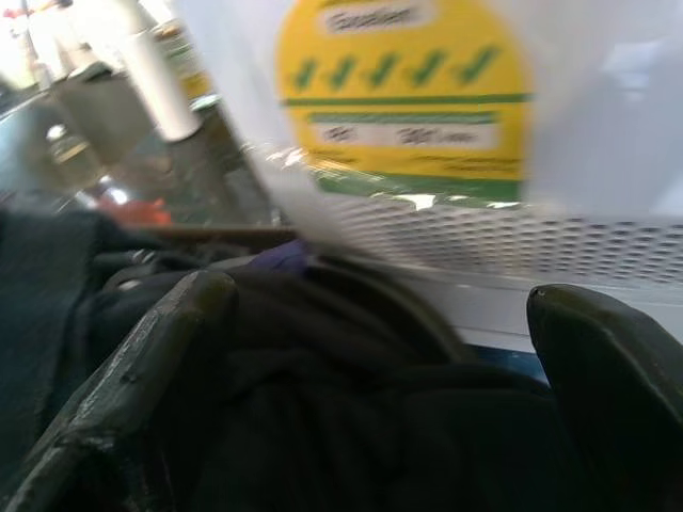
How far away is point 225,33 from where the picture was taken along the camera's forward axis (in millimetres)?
147

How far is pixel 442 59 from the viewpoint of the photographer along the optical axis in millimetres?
121

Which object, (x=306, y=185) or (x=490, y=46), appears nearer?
(x=490, y=46)

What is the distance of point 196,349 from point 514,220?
132 millimetres

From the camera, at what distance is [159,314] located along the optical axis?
0.249ft

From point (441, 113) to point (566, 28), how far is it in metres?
0.039

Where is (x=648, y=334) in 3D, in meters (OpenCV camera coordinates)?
(0.050, 0.013, 0.070)

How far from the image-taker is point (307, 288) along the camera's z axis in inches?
8.57

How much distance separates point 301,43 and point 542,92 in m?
0.074

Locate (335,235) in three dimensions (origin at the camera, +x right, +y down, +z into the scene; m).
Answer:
(-0.003, -0.010, 0.227)

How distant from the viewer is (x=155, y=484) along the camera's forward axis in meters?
0.063

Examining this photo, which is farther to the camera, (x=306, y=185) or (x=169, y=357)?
(x=306, y=185)

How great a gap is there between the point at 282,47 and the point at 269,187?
0.272 feet

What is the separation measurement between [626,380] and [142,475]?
2.92 inches

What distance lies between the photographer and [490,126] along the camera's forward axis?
0.432 ft

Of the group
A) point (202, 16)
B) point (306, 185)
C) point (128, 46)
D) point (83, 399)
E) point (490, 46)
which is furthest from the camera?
point (128, 46)

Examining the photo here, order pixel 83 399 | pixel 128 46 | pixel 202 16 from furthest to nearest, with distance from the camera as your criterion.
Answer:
pixel 128 46 > pixel 202 16 > pixel 83 399

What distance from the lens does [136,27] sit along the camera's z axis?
511 millimetres

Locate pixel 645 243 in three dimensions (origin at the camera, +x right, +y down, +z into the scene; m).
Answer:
(0.109, -0.004, 0.154)

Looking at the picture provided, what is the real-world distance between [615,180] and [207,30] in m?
0.144

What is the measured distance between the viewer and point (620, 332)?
0.072 m

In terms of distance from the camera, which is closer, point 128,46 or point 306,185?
point 306,185

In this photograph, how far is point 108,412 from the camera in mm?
59
